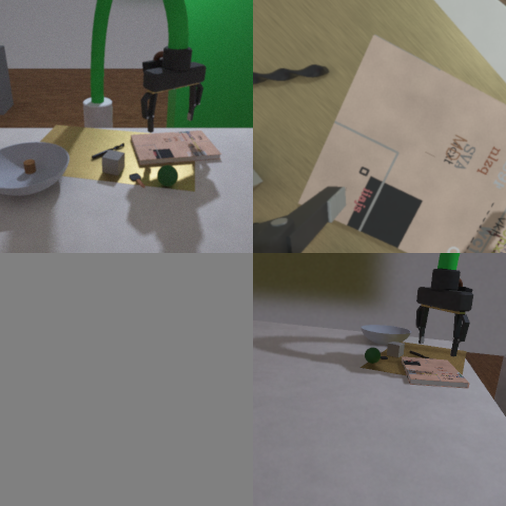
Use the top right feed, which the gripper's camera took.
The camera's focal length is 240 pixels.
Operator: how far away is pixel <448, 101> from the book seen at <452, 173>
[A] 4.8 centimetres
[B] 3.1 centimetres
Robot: [A] 4.8 centimetres
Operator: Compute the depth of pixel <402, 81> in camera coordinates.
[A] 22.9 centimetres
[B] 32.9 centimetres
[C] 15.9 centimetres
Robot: [C] 15.9 centimetres
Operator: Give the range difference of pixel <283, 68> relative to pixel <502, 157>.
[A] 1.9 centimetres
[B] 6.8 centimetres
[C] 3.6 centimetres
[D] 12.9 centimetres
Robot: [C] 3.6 centimetres
